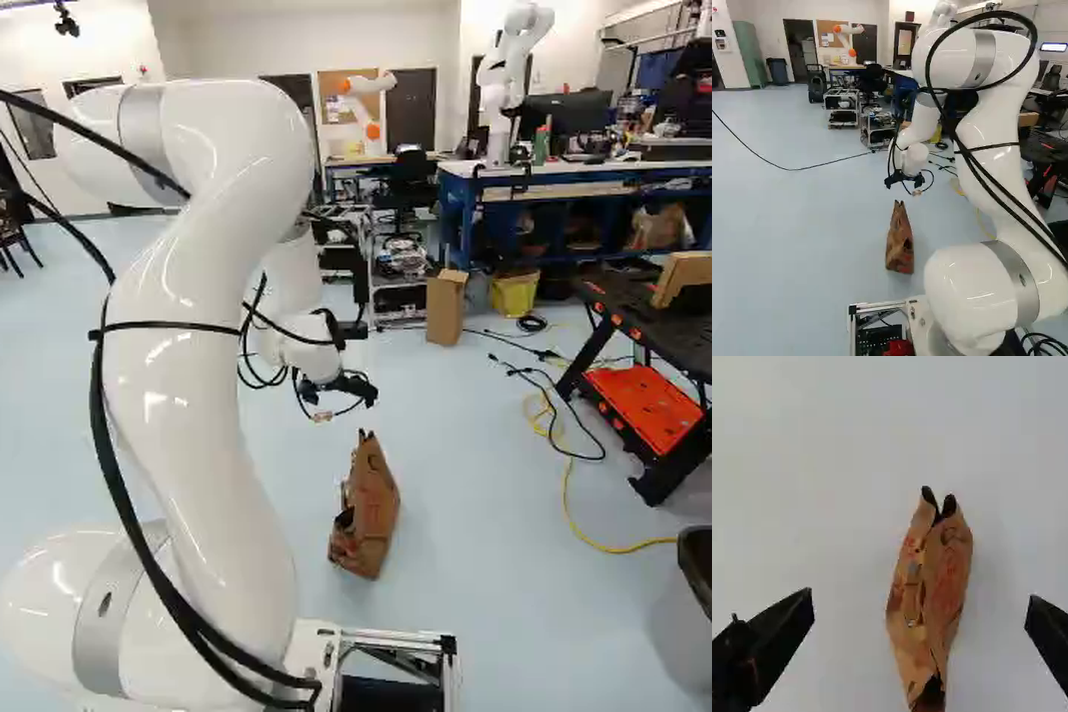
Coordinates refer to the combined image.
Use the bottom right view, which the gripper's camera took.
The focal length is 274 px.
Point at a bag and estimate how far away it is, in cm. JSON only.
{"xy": [932, 601], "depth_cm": 47.8}
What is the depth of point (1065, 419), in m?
0.819
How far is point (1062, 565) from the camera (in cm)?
76.8
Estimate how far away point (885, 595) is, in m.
0.750
